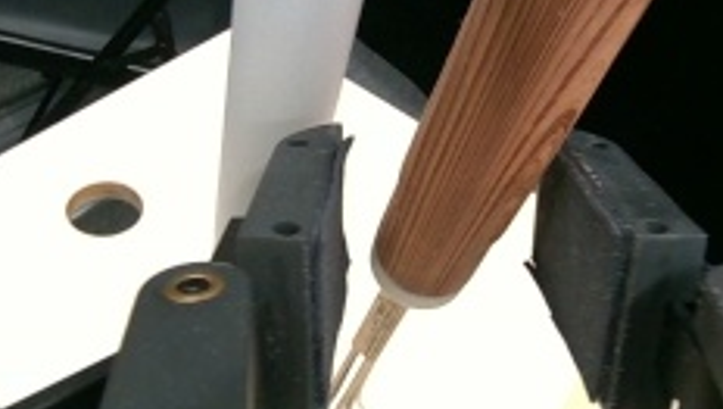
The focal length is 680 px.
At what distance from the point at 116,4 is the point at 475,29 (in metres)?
0.962

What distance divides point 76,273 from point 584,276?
405mm

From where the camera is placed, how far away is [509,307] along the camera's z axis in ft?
1.610

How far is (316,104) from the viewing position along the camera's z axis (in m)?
0.104

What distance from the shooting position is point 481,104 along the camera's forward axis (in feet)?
0.303

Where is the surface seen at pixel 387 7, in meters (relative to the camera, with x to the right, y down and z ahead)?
(0.061, -0.439, 1.498)

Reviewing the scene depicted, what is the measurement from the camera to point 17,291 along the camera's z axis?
419 mm

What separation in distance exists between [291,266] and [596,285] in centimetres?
3.9

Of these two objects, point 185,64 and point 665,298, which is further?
point 185,64

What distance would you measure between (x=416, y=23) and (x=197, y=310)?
1.473 meters

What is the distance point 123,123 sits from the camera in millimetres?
529

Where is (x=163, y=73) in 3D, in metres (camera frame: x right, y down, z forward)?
(-0.166, -0.111, 0.578)

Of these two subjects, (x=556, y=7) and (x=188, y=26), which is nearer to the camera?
(x=556, y=7)

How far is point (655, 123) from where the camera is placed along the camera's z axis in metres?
1.164

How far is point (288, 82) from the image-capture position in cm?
10.5

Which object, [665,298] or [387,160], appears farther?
[387,160]

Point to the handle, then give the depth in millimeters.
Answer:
(550, 45), 83 millimeters

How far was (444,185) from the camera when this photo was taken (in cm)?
10.2
